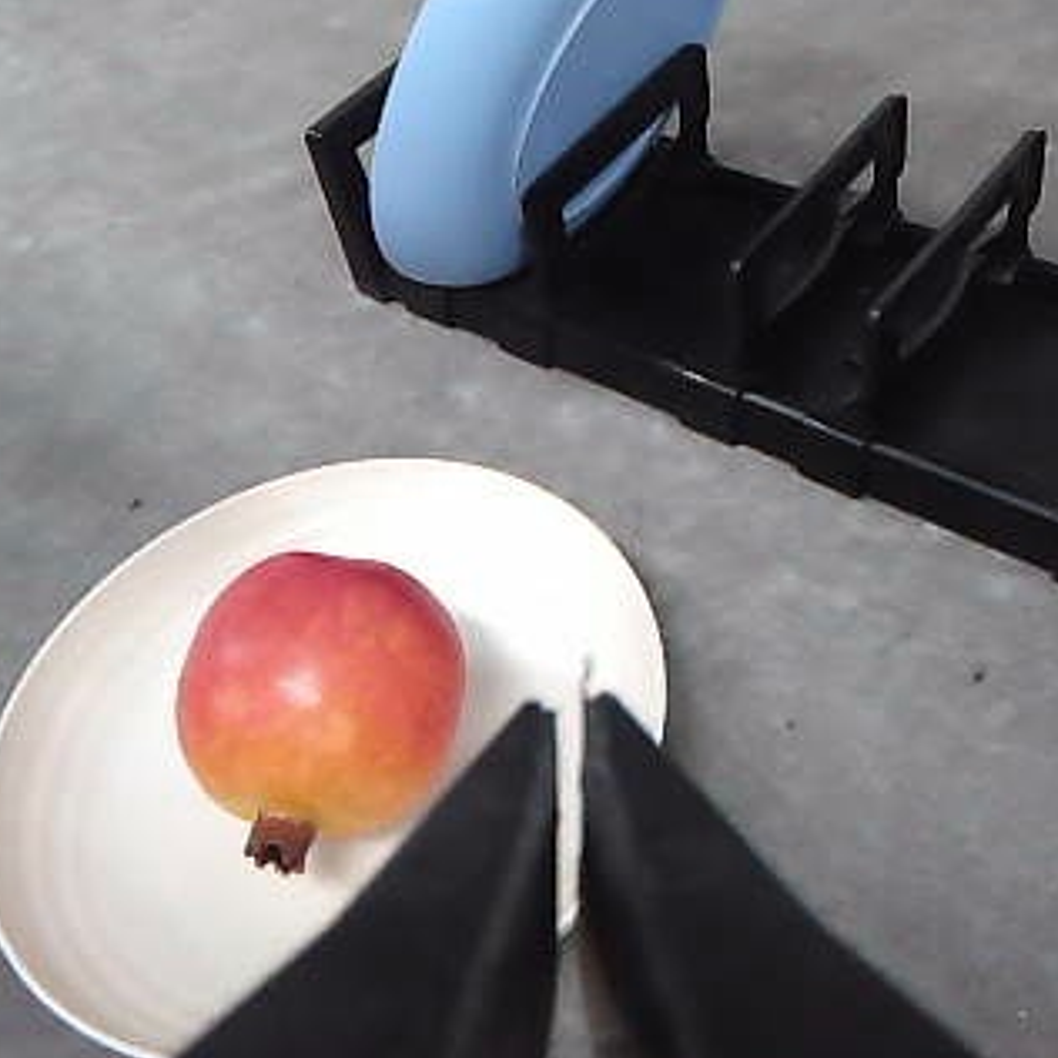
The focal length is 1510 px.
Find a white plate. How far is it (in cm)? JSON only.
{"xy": [138, 842], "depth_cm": 44.1}
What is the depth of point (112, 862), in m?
0.436
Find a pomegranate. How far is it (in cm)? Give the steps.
Position in the image: (316, 684)
Opposite edges: (202, 789), (441, 605)
Apparent size = sqrt((441 - 202)^2 + (789 - 605)^2) = 302 px
Physical size ≈ 8.0 cm
Depth = focal length * physical size / apparent size = 1510 * 8.0 / 302 = 40.0 cm
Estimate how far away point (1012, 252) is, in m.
0.533
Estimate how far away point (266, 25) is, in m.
0.792
